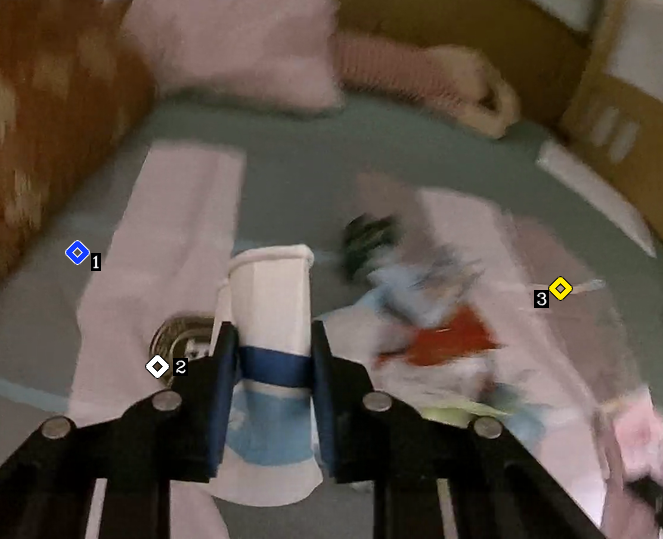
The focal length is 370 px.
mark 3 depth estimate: 489 mm
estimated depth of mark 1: 288 mm
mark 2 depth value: 247 mm
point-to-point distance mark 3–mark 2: 544 mm
